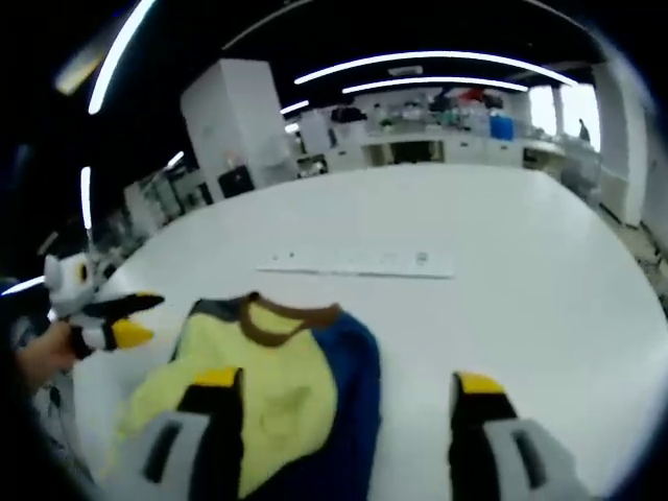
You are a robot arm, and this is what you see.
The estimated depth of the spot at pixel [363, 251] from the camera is 1 foot.
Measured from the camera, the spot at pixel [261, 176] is 8 feet away.
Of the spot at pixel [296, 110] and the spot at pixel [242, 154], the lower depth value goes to the spot at pixel [242, 154].
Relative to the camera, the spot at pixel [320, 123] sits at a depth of 6 feet.
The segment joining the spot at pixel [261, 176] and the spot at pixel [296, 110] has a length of 11 feet.
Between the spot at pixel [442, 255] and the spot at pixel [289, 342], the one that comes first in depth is the spot at pixel [289, 342].
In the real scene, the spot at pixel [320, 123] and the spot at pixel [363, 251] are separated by 7 feet, point to point.
